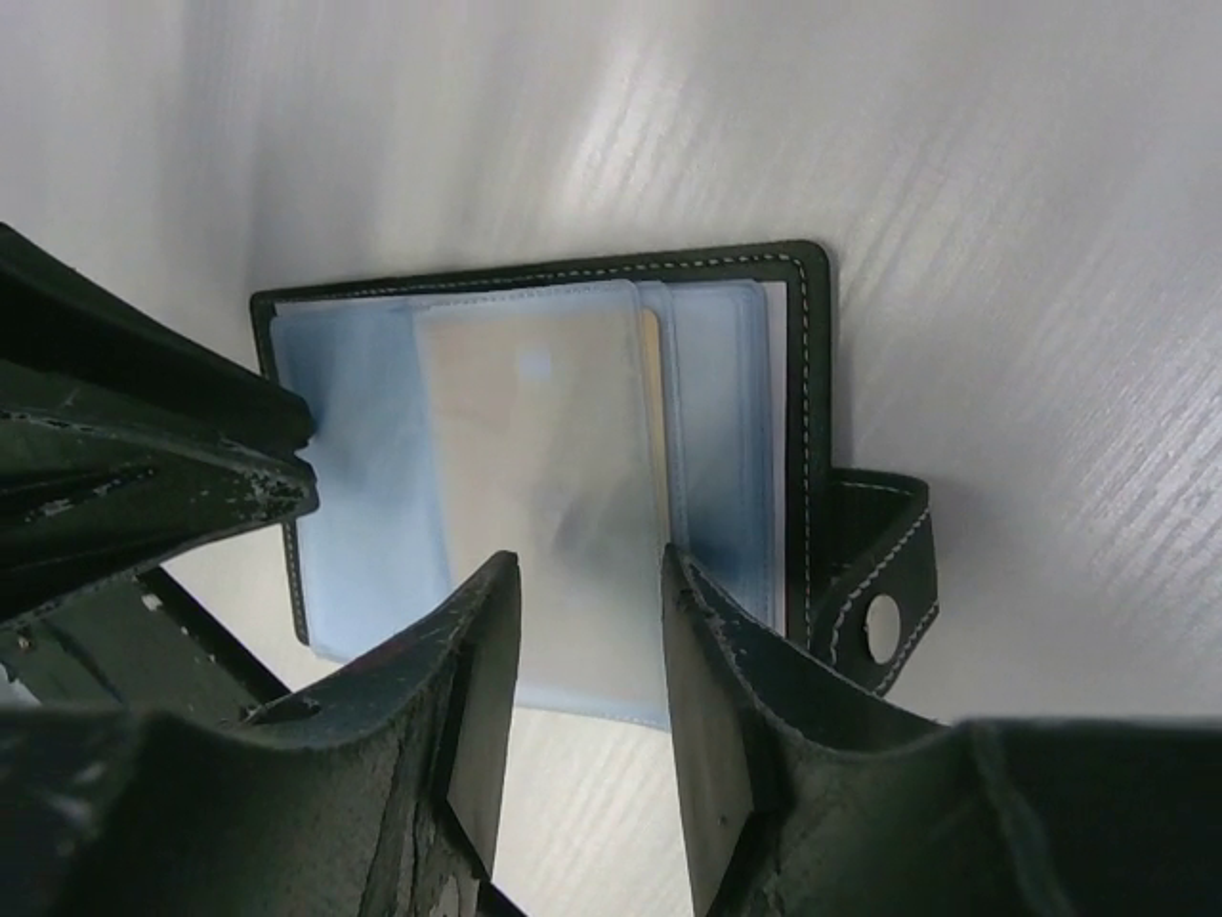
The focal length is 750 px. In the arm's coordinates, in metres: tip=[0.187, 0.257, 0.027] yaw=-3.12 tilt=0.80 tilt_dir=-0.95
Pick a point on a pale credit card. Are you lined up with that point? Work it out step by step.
Pale credit card: pixel (545, 459)
Where the gripper would land if it went straight down: (609, 555)
Error right in the image ≈ -0.016 m
Error up in the image ≈ 0.019 m
Image right, in the arm's axes = (cos(yaw), sin(yaw)) = (cos(-3.12), sin(-3.12)) = (-1.000, -0.022)
Image up, in the arm's axes = (-sin(yaw), cos(yaw)) = (0.022, -1.000)
Move = error right * image right + error up * image up = -0.016 * (-1.000, -0.022) + 0.019 * (0.022, -1.000) = (0.016, -0.019) m
Target = tip + move = (0.187, 0.257) + (0.016, -0.019) = (0.203, 0.238) m
Distance to move = sqrt(0.016^2 + (-0.019)^2) = 0.025 m
Lined up (within 0.02 m)? 0.025 >= 0.02, so no
